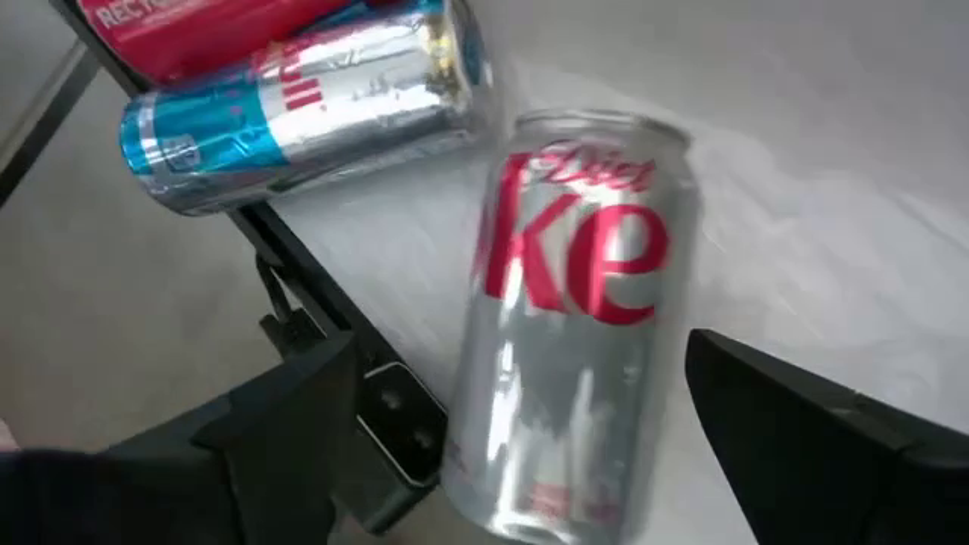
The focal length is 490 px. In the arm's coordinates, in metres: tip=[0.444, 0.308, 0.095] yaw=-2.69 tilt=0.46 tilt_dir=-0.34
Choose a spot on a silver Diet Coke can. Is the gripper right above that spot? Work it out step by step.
Silver Diet Coke can: at (583, 317)
Where the gripper would land: (550, 336)
Offset right in the picture ≈ 0.008 m
Offset up in the picture ≈ 0.006 m
Picture right, in the arm's axes = (cos(yaw), sin(yaw)) = (cos(-2.69), sin(-2.69)) = (-0.900, -0.436)
Picture up, in the arm's axes = (-sin(yaw), cos(yaw)) = (0.436, -0.900)
Move = offset right × picture right + offset up × picture up = 0.008 × (-0.900, -0.436) + 0.006 × (0.436, -0.900) = (-0.005, -0.009) m
Target = tip + move = (0.444, 0.308) + (-0.005, -0.009) = (0.439, 0.299) m
Distance to move = √((-0.005)² + (-0.009)²) = 0.010 m
Lined up (within 0.02 m)? 0.010 < 0.02, so yes
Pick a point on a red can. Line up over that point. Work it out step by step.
Red can: at (212, 31)
Where the gripper would land: (550, 336)
Offset right in the picture ≈ -0.123 m
Offset up in the picture ≈ 0.101 m
Picture right, in the arm's axes = (cos(yaw), sin(yaw)) = (cos(-2.69), sin(-2.69)) = (-0.900, -0.436)
Picture up, in the arm's axes = (-sin(yaw), cos(yaw)) = (0.436, -0.900)
Move = offset right × picture right + offset up × picture up = -0.123 × (-0.900, -0.436) + 0.101 × (0.436, -0.900) = (0.155, -0.037) m
Target = tip + move = (0.444, 0.308) + (0.155, -0.037) = (0.599, 0.271) m
Distance to move = √(0.155² + (-0.037)²) = 0.159 m
Lined up before moving (within 0.02 m)? 0.159 ≥ 0.02, so no
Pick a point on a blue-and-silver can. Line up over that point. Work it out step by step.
Blue-and-silver can: at (303, 99)
Where the gripper would land: (550, 336)
Offset right in the picture ≈ -0.085 m
Offset up in the picture ≈ 0.074 m
Picture right, in the arm's axes = (cos(yaw), sin(yaw)) = (cos(-2.69), sin(-2.69)) = (-0.900, -0.436)
Picture up, in the arm's axes = (-sin(yaw), cos(yaw)) = (0.436, -0.900)
Move = offset right × picture right + offset up × picture up = -0.085 × (-0.900, -0.436) + 0.074 × (0.436, -0.900) = (0.109, -0.030) m
Target = tip + move = (0.444, 0.308) + (0.109, -0.030) = (0.553, 0.278) m
Distance to move = √(0.109² + (-0.030)²) = 0.113 m
Lined up before moving (within 0.02 m)? 0.113 ≥ 0.02, so no
